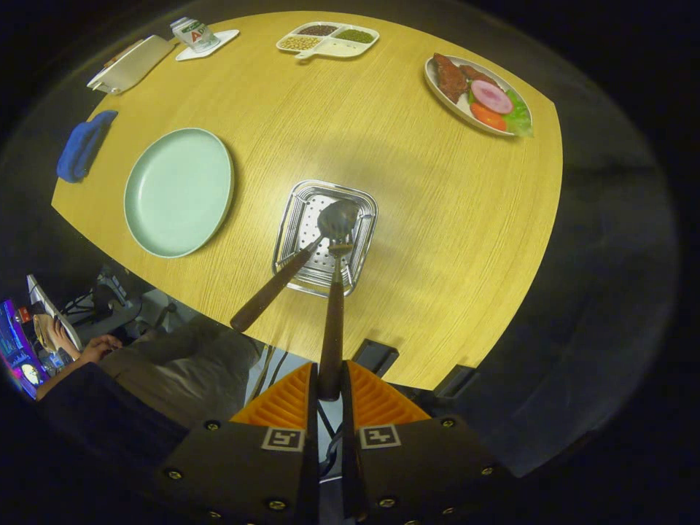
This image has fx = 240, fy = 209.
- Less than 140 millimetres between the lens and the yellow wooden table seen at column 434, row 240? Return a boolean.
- false
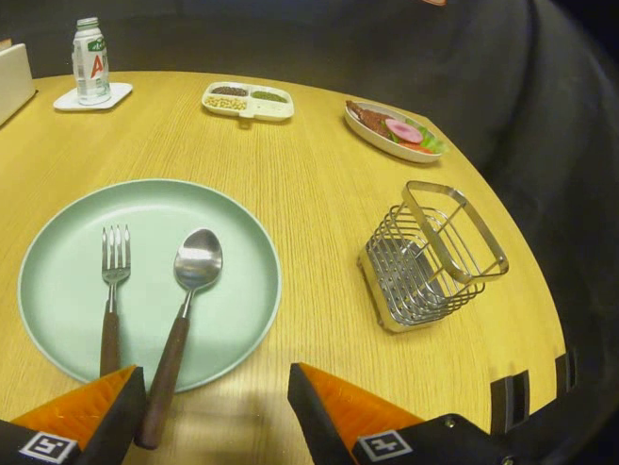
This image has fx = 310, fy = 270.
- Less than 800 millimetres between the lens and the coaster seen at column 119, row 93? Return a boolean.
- true
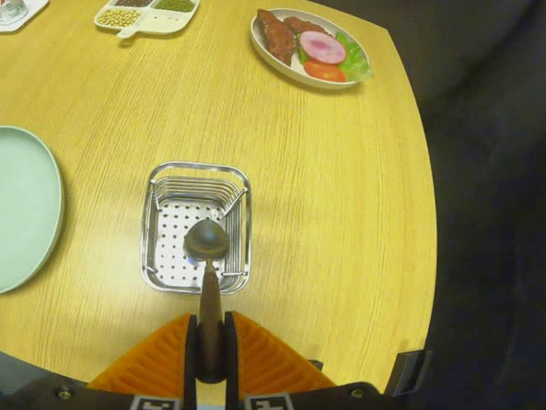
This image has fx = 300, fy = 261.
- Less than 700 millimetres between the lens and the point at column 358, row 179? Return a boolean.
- true
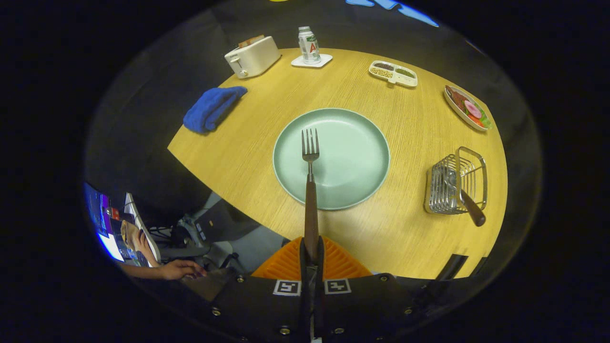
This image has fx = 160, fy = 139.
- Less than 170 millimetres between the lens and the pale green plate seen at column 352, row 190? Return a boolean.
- false
